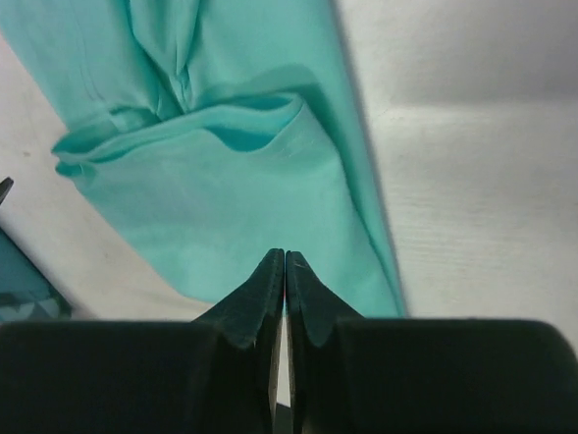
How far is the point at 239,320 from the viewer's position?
8.0cm

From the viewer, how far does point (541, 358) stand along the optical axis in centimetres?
3.1

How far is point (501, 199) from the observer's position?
18.1 centimetres

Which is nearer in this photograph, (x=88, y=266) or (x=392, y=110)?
(x=392, y=110)

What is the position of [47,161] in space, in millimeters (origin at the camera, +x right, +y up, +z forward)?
(-224, 51, 356)

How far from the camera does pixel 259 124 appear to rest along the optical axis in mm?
205

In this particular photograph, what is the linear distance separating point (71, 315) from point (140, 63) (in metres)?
0.555

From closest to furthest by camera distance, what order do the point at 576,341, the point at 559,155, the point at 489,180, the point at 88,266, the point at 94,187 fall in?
the point at 559,155 → the point at 489,180 → the point at 576,341 → the point at 94,187 → the point at 88,266

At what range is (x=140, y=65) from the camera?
0.218m

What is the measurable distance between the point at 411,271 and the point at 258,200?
0.105 meters

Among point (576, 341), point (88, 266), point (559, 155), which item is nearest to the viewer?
point (559, 155)

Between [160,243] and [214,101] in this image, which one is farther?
[160,243]

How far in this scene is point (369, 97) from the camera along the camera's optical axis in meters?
0.179

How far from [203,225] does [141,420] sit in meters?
0.269

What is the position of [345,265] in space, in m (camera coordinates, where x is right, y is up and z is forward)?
(0.036, -0.031, 0.247)

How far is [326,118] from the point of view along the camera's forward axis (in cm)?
19.3

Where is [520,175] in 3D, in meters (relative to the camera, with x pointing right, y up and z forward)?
(0.103, 0.019, 0.170)

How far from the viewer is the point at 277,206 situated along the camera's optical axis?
24.6 centimetres

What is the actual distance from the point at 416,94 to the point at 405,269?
11.2cm

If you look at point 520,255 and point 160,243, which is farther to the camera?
point 160,243

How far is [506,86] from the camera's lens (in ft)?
0.495

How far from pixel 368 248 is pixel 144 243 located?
0.201m

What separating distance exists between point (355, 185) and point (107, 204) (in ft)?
0.709
